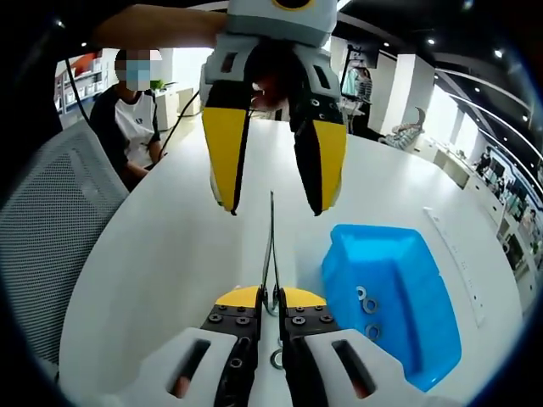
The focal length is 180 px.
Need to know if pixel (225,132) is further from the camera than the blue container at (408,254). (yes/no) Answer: No
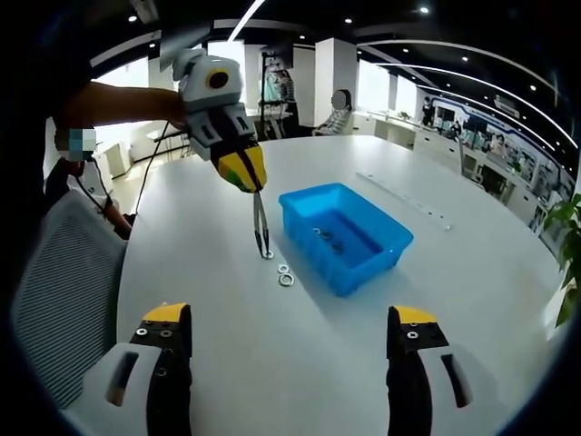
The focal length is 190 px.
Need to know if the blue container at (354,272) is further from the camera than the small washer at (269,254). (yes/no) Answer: No
